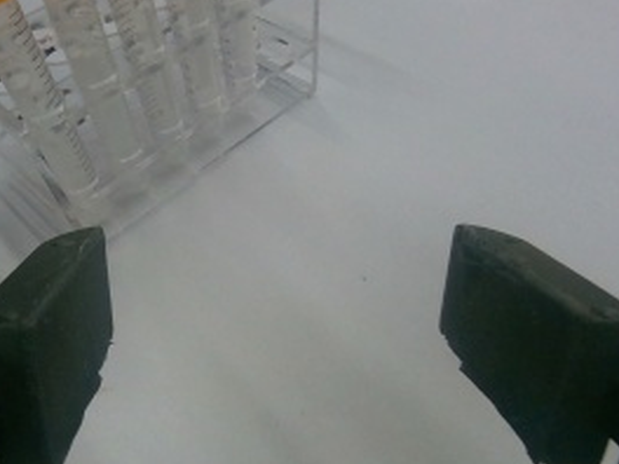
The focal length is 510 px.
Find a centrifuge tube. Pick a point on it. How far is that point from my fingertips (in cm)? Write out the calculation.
Where the fingertips would meet: pixel (281, 294), depth: about 11.2 cm
Centrifuge tube: pixel (94, 78), depth: about 18.9 cm
Forward = object depth - fingertip depth = 18.9 - 11.2 = 7.7 cm
Right of the fingertips: about -6.3 cm
Down from the fingertips: about -7.6 cm
Straight-line distance = sqrt(forward^2 + right^2 + down^2) = sqrt(7.7^2 + (-6.3)^2 + (-7.6)^2) = 12.5 cm
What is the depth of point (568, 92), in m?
0.264
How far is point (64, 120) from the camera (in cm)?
18.5
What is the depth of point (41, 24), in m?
0.223
